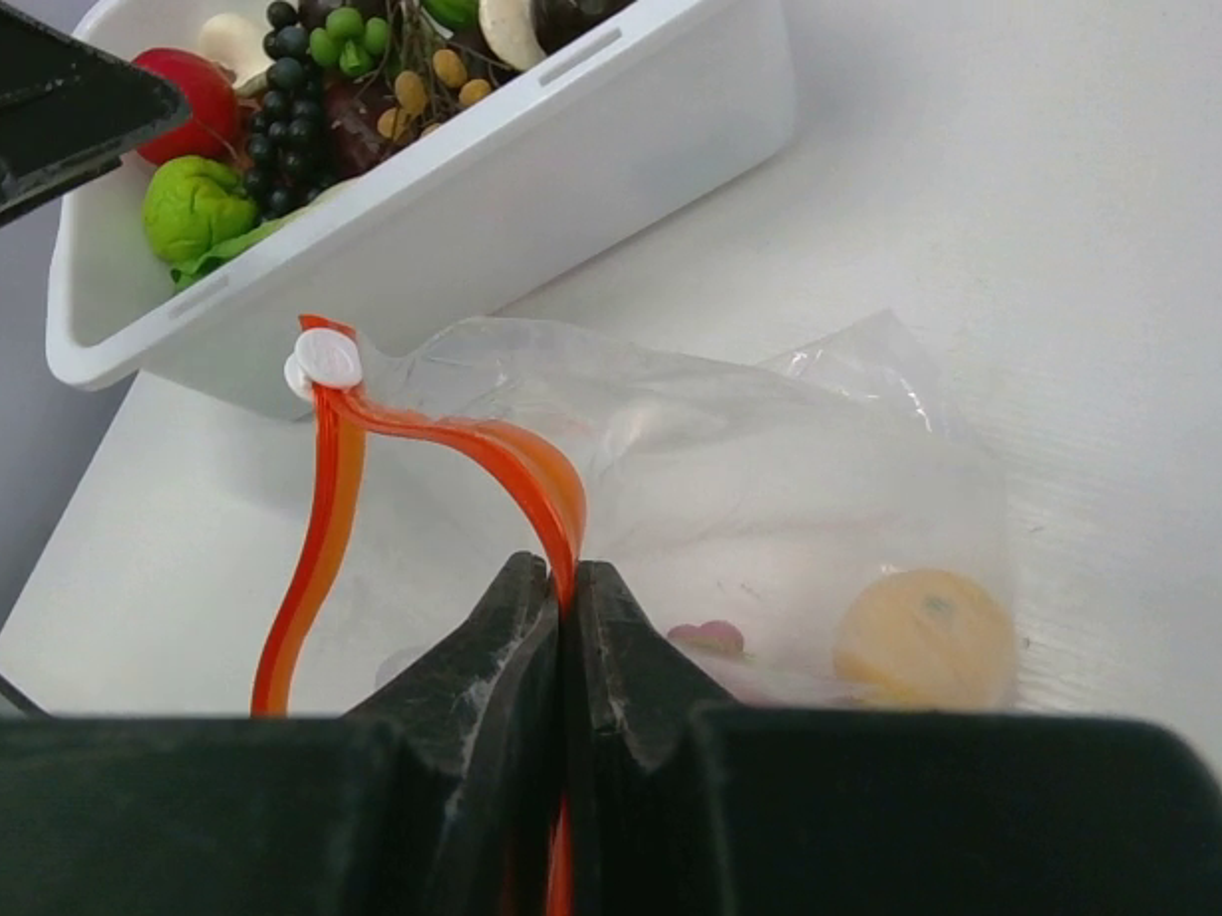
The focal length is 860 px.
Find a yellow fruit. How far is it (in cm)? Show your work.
Position in the image: (924, 646)
Edges: (839, 639), (1016, 639)
Apparent size = 1016 - 839 = 177 px
True size: about 6.7 cm
Distance = focal length * true size / apparent size = 860 * 6.7 / 177 = 32.6 cm
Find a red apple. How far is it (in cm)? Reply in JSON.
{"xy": [215, 104], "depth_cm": 53.2}
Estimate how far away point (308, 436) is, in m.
0.551
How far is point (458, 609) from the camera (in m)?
0.453
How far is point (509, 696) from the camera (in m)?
0.088
